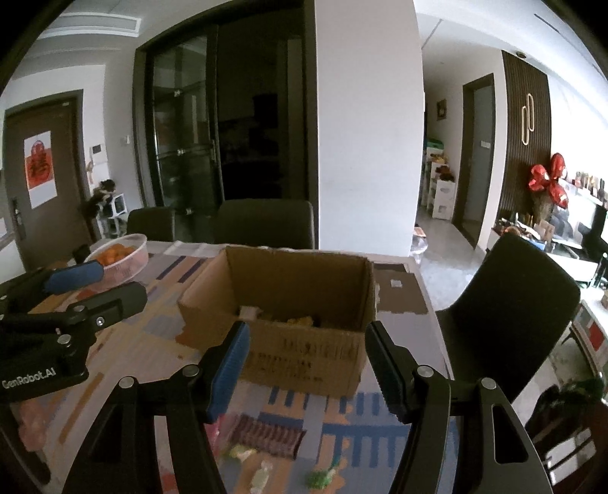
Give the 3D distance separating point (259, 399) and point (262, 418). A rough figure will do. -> approx. 3 cm
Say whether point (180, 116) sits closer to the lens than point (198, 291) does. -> no
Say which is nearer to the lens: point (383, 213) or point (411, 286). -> point (411, 286)
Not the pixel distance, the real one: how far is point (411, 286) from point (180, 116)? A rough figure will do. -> approx. 192 cm
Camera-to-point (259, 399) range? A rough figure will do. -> approx. 29 cm
